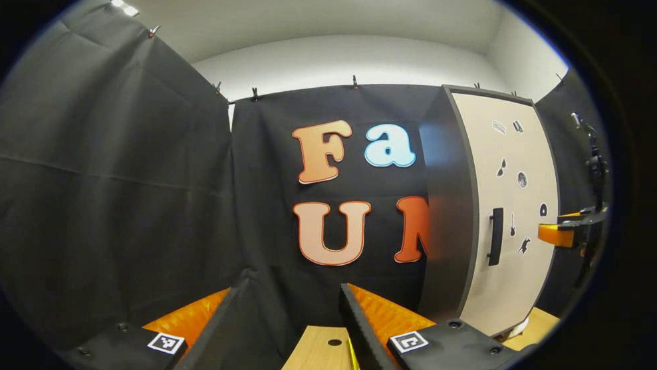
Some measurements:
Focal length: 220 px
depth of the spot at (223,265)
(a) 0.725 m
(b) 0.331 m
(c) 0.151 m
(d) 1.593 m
(a)
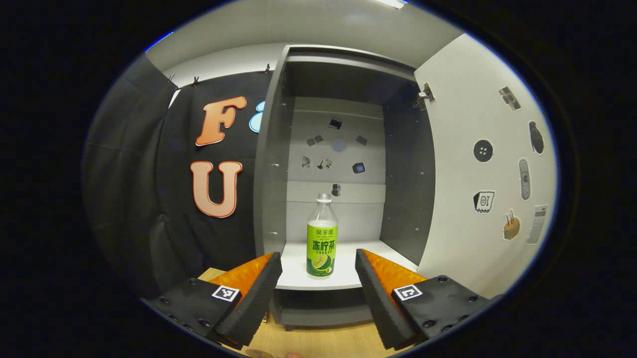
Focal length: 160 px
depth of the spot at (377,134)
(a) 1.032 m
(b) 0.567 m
(b)
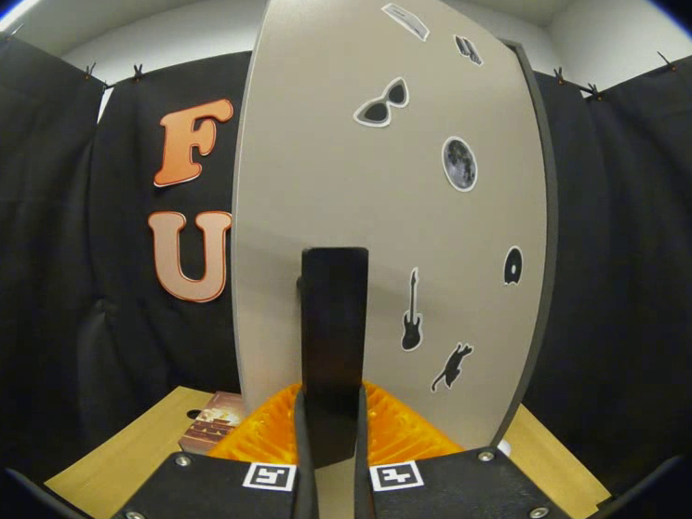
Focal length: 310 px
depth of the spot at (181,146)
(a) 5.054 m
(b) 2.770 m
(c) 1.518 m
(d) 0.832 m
(d)
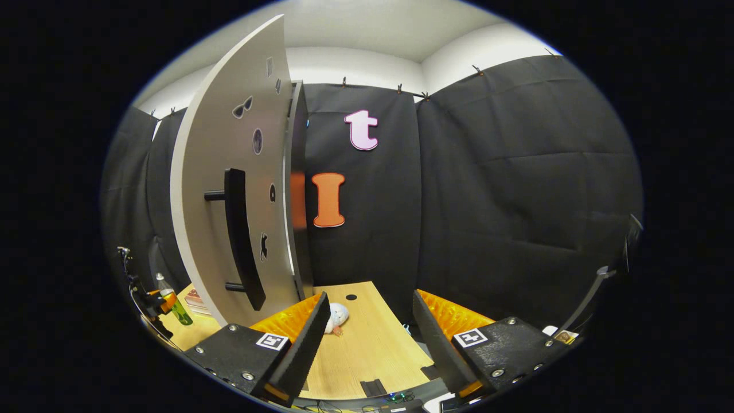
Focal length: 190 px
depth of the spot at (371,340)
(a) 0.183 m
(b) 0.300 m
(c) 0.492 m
(c)
